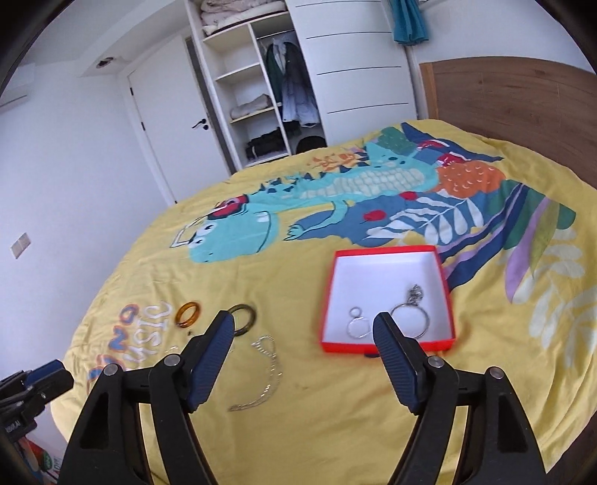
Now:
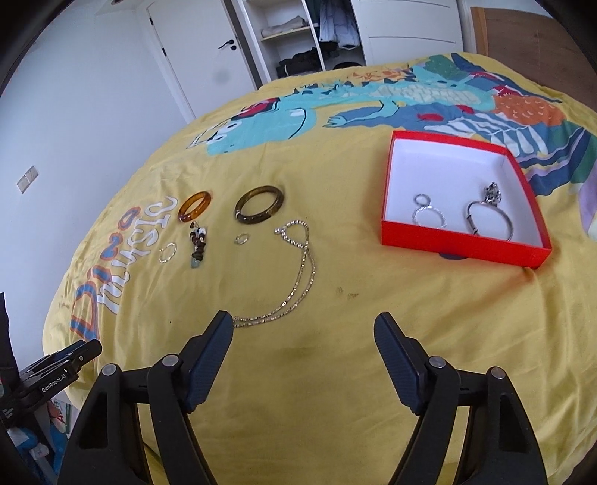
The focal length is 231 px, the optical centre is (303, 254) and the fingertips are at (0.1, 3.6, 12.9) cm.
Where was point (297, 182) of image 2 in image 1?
[265, 302]
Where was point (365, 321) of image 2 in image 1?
[313, 404]
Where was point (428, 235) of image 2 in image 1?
[355, 348]
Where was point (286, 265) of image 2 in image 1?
[261, 369]
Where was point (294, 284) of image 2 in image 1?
[268, 382]
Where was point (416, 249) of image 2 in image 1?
[348, 353]
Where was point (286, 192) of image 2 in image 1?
[257, 311]
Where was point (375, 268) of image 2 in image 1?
[319, 369]
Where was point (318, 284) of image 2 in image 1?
[282, 381]
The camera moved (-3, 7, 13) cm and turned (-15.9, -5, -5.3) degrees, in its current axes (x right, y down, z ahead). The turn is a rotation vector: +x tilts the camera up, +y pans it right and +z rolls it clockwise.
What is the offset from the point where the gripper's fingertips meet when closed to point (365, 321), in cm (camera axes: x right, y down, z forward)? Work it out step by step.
Match in image 1: (313, 404)
Lens distortion: too large to triangulate
Depth by eye ~ 18.9 cm
Right of the camera ~ 5.4 cm
Down from the camera ~ 5.8 cm
From the fingertips = (right, down, depth) - fingertips = (5.4, 5.8, 18.9) - (0.1, 3.6, 12.9) = (5.3, 2.2, 6.0) cm
Would the fingertips close on that exact spot? no
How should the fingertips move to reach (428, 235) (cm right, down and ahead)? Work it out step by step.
Match in image 1: (355, 348)
Lens distortion: too large to triangulate
Depth by eye ~ 19.5 cm
Right of the camera ~ 11.8 cm
Down from the camera ~ -1.8 cm
From the fingertips = (right, down, depth) - fingertips = (11.8, -1.8, 19.5) - (0.1, 3.6, 12.9) = (11.7, -5.4, 6.6) cm
Would the fingertips close on that exact spot? no
